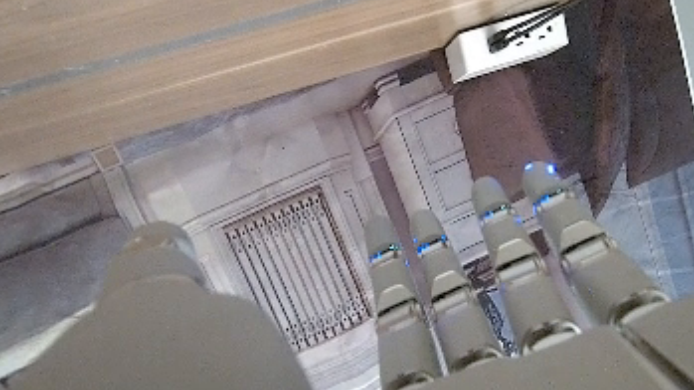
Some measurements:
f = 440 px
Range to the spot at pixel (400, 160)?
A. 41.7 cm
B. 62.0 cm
B
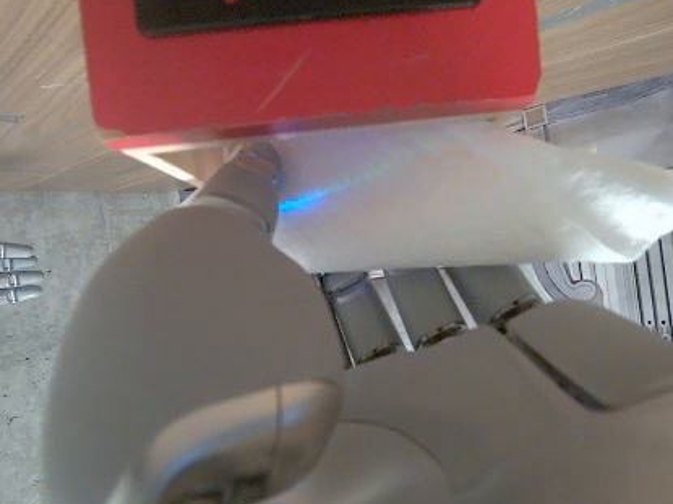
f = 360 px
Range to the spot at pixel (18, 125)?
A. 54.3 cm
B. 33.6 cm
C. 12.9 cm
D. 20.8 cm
B
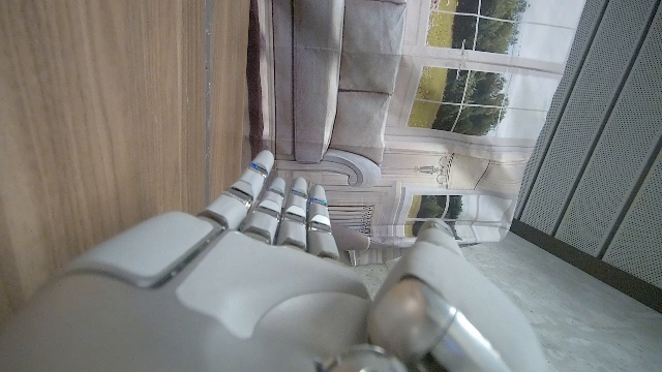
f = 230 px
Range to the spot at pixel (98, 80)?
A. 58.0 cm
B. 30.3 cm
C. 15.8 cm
C
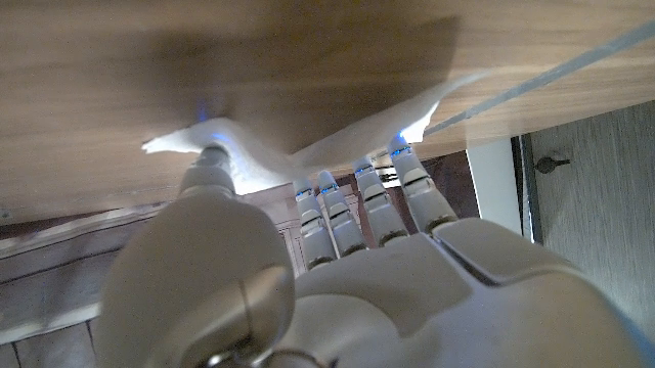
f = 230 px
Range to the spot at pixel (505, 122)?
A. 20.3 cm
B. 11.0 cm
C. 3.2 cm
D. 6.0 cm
A
